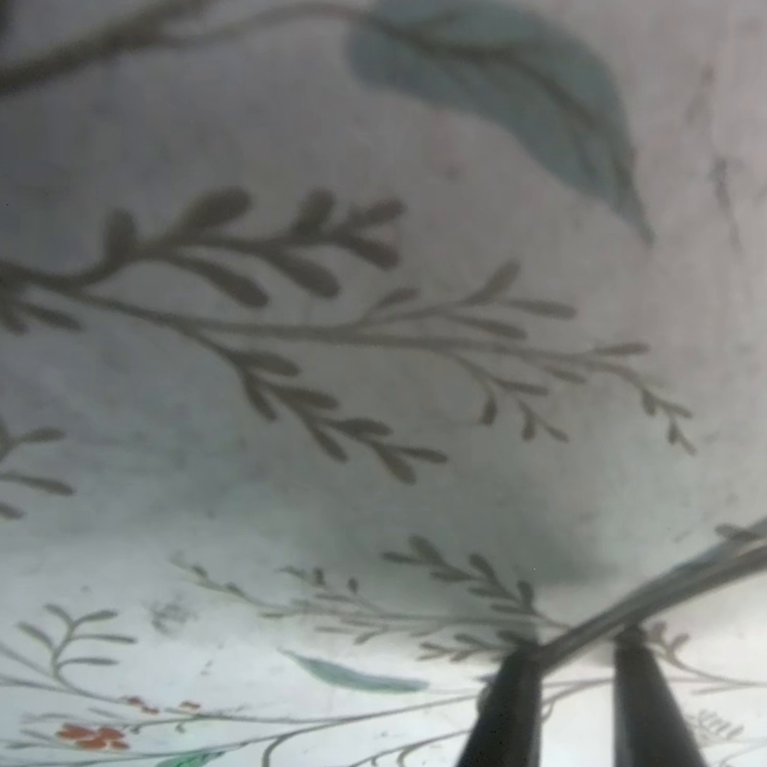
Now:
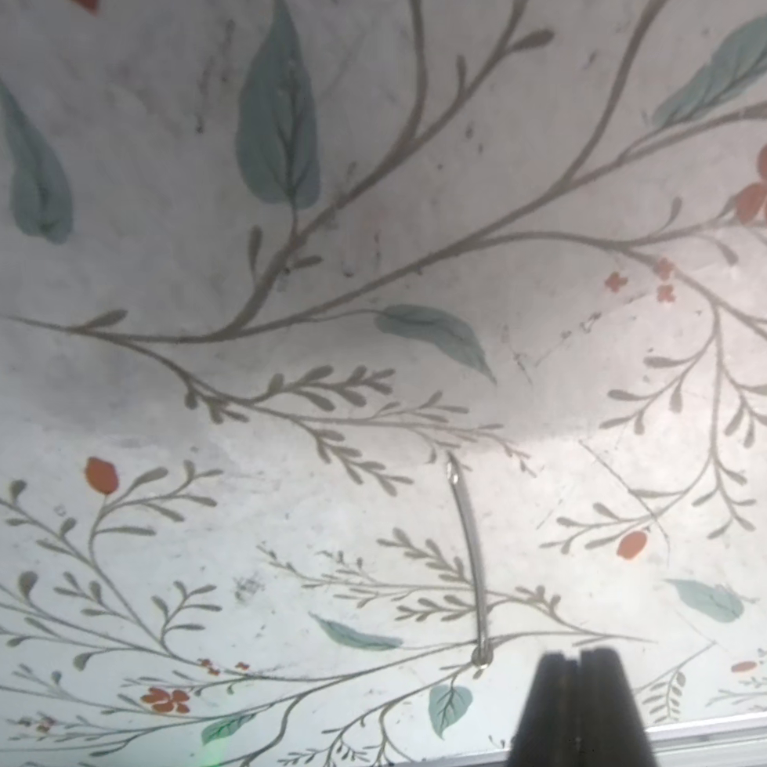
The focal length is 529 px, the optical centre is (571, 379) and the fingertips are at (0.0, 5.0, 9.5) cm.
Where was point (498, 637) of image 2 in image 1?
[578, 682]
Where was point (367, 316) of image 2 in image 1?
[323, 30]
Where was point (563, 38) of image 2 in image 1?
out of view
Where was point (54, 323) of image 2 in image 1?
out of view
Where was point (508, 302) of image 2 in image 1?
out of view
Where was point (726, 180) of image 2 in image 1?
out of view
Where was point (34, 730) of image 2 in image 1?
out of view
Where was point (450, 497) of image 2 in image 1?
[520, 487]
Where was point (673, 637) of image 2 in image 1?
out of view
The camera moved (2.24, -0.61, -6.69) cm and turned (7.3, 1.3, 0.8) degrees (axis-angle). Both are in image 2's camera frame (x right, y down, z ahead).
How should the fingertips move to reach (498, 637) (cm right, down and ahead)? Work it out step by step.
Match in image 1: (578, 682)
Lens distortion: small
Corrected for the turn = (578, 682) rotated by (-7.3, -1.3, -0.8) degrees = (571, 779)
Parallax in y = 779 − 637 = 142 px
Pixels from centre = 779 − 379 = 400 px
Depth = (focal length × move down − pixels from centre × move ahead) / parallax = (529 × (-0.61) − 400 × (-6.69)) / 142 = (-322.69 − (-2676)) / 142 = 2353.31 / 142 = 16.6 cm
Right of the camera ≈ -2.3 cm
Down from the camera ≈ 7.6 cm
Offset = (right, down, depth) − fingertips = (-2.3, 7.6, 16.6) − (0.0, 5.0, 9.5) = (-2.3, 2.6, 7.1) cm
Between the fingers? no
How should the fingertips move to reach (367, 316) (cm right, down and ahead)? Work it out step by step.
Match in image 1: (323, 30)
Lens distortion: small
Corrected for the turn = (323, 30) rotated by (-7.3, -1.3, -0.8) degrees = (322, 120)
Parallax in y = 120 − 316 = -196 px
Pixels from centre = 120 − 379 = -259 px
Depth = (focal length × move down − pixels from centre × move ahead) / parallax = (529 × (-0.61) − (-259) × (-6.69)) / (-196) = (-322.69 − 1732.71) / (-196) = -2055.4 / (-196) = 10.5 cm
Right of the camera = (x − centre x) × depth / focal length = (367 − 571) × 10.5 / 529 = -4.0 cm
Down from the camera = (y − centre y) × depth / focal length = (316 − 379) × 10.5 / 529 = -1.3 cm
Offset = (right, down, depth) − fingertips = (-4.0, -1.3, 10.5) − (0.0, 5.0, 9.5) = (-4.0, -6.3, 1.0) cm
Between the fingers? no
